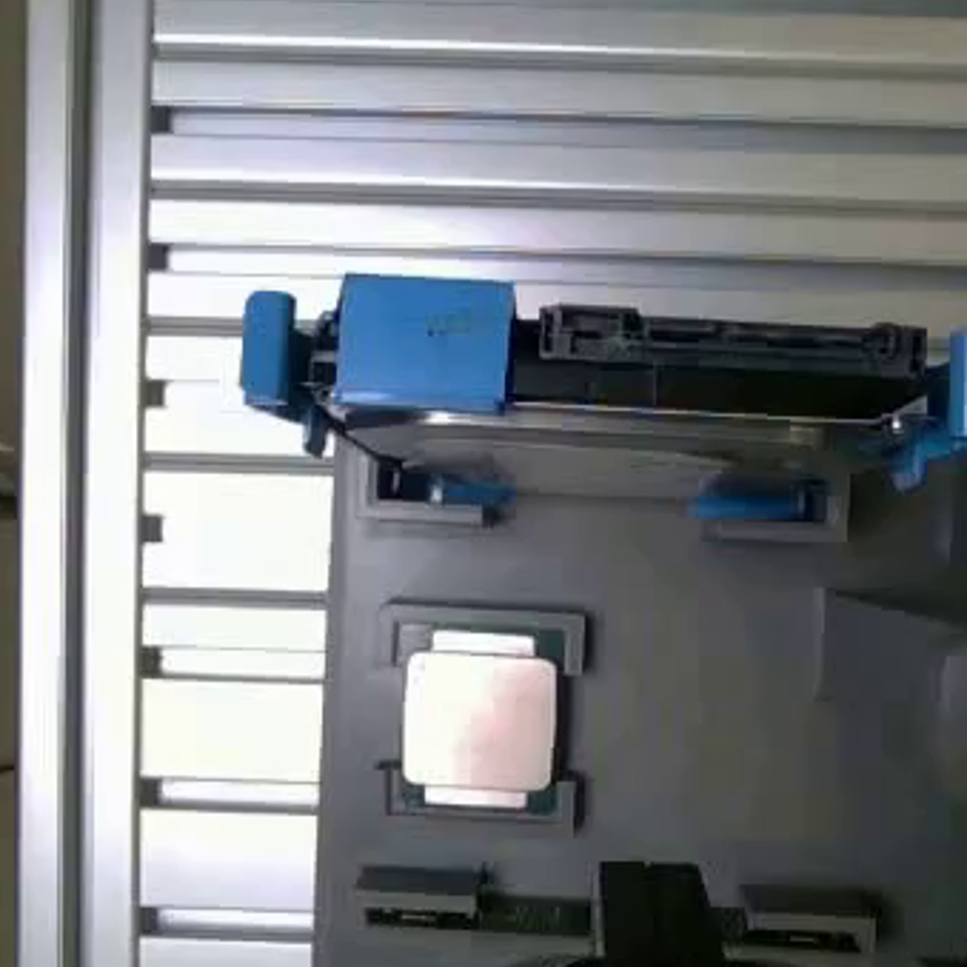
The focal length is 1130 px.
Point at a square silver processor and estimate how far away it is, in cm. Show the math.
Pixel: (477, 708)
Opposite edges: (406, 719), (554, 725)
Span in pixels = sqrt((554 - 406)^2 + (725 - 719)^2) = 148 px
Real span: about 4.1 cm
Distance from the camera = focal length * real span / span in pixels = 1130 * 4.1 / 148 = 31.3 cm
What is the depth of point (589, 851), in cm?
32.9
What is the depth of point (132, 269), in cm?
33.3
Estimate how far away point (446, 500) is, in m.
0.297
